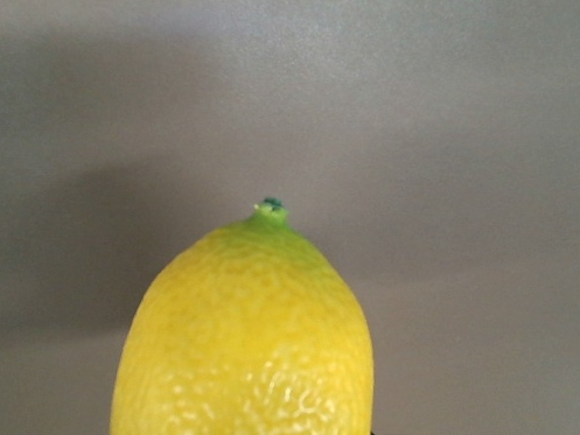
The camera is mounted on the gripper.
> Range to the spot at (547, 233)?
Depth: 10.4 inches.
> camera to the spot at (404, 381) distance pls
I'd say 11.1 inches.
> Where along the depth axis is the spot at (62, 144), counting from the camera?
Roughly 7.9 inches from the viewpoint.
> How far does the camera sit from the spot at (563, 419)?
That's 12.6 inches.
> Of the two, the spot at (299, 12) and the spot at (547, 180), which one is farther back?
The spot at (547, 180).
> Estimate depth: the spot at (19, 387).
I'd say 9.4 inches.
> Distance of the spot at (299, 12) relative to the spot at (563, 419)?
Somewhere around 12.9 inches.
